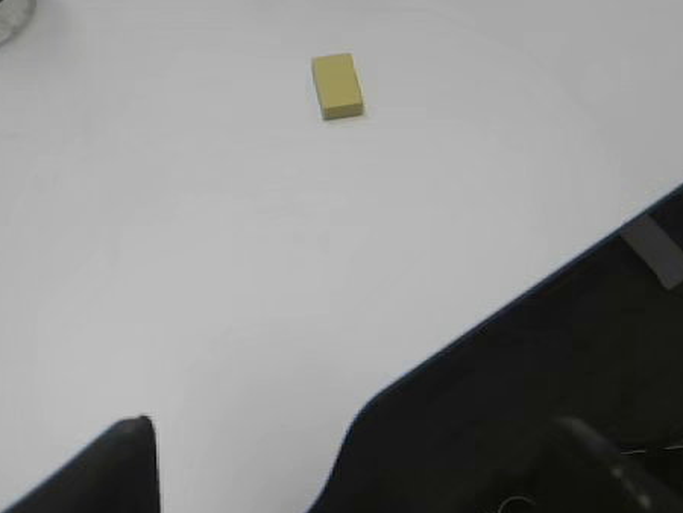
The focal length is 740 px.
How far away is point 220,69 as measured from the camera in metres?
0.40

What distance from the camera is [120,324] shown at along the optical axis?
0.33 meters

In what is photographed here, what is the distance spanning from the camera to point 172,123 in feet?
1.24

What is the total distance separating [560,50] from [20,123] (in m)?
0.28

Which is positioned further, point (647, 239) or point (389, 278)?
point (647, 239)

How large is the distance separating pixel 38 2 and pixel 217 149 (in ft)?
0.45

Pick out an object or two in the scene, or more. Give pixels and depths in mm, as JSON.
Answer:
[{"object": "desk", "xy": [149, 240], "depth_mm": 351}]

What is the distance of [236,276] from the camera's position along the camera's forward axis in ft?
1.13

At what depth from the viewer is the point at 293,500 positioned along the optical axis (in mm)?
304

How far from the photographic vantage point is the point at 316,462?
311 mm

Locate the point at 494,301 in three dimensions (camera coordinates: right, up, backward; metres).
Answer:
(0.070, -0.021, -0.345)

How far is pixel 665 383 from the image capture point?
1021mm

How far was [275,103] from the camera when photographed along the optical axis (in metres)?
0.39

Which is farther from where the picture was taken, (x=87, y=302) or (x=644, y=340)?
(x=644, y=340)

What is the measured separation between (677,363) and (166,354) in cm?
89.4

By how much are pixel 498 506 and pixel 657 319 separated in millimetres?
416

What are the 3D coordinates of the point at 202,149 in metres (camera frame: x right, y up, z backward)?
(-0.069, 0.053, -0.373)
